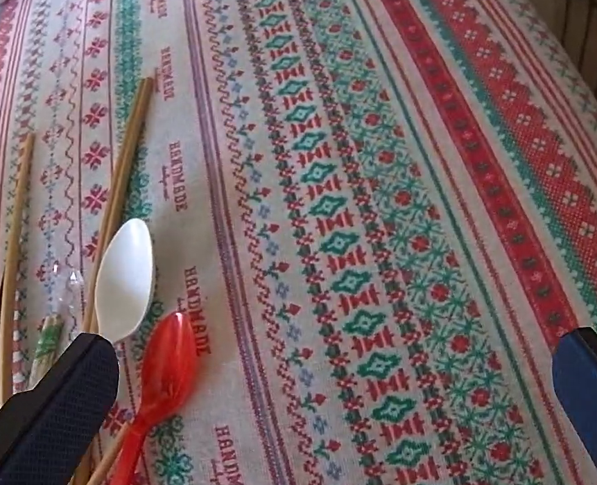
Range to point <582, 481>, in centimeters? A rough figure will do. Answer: 15 cm.
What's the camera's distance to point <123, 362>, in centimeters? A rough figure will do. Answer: 22 cm.
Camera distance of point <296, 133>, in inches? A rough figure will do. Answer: 10 in.
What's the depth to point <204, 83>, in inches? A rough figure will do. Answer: 11 in.
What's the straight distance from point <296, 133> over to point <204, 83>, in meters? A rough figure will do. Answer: 0.07 m.
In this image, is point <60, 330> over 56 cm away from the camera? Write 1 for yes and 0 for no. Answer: 0
